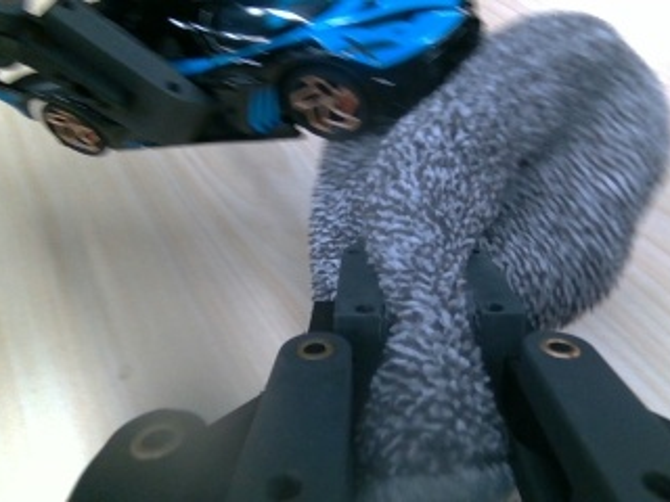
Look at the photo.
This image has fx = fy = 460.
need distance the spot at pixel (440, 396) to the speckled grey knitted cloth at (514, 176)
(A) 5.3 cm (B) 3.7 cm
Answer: A
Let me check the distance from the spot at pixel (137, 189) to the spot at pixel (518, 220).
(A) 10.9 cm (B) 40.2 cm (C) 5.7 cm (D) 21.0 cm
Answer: D
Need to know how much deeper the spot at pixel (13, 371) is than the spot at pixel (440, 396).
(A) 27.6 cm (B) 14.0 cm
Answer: B
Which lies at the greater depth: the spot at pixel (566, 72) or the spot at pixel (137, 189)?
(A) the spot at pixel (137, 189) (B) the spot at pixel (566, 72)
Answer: A
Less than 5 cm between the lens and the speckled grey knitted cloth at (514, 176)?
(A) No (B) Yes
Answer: A
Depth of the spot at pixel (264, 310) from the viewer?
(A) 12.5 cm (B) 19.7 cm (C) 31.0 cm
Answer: B
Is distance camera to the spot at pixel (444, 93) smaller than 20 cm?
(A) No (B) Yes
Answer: B
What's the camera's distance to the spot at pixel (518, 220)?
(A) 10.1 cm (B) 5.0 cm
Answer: A
